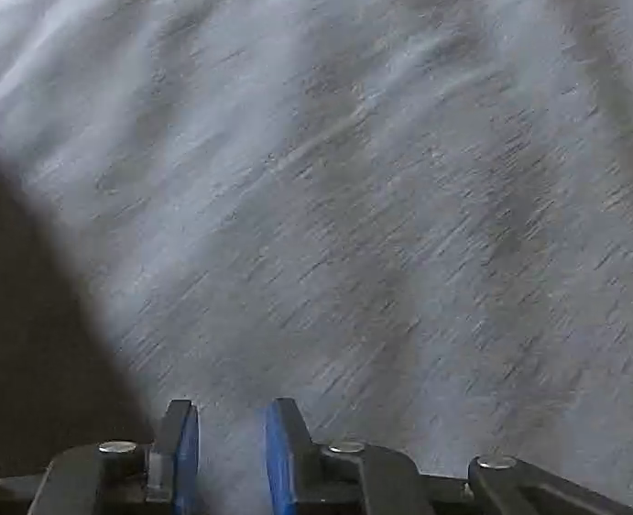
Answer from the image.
How far would I have to move to get from point x=102, y=24 to point x=7, y=149 in a straight line? (Unit: inches) 2.7
What is the distance between point x=335, y=50 and point x=512, y=296, measured point to point? (Unit: inches) 4.0
At what distance from the camera does point x=7, y=149 appear? (Unit: inches) 10.2
depth of point x=64, y=132 relative to point x=478, y=147, how much more
(Unit: inches) 2.6
Would point x=628, y=356 be farther from the viewpoint than point x=102, y=24? Write 1 for yes and 0 for no. 0
Which of these is closer to the viewer: point x=335, y=50 or point x=512, y=296? point x=512, y=296
Please give distance of point x=478, y=147 from point x=64, y=132. (Unit: inches) 6.2
